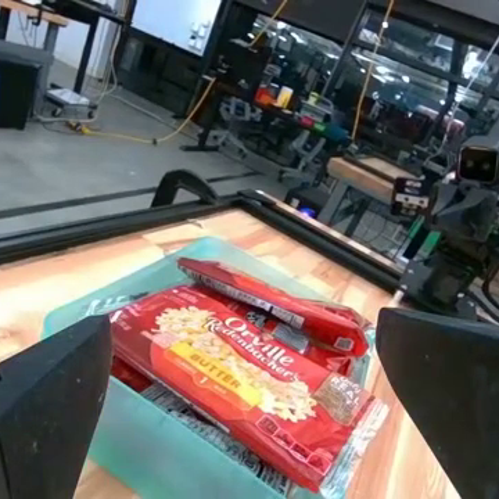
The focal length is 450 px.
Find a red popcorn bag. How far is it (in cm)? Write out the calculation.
Location: (289, 408)
Endpoints: (124, 307), (359, 454)
Apparent size = √((359 - 124)² + (454 - 307)²) = 277 px
Real size ≈ 16.4 cm
Distance = focal length × real size / apparent size = 450 × 16.4 / 277 = 26.6 cm
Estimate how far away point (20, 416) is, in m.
0.068
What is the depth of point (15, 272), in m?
0.411
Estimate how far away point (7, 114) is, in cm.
260.5
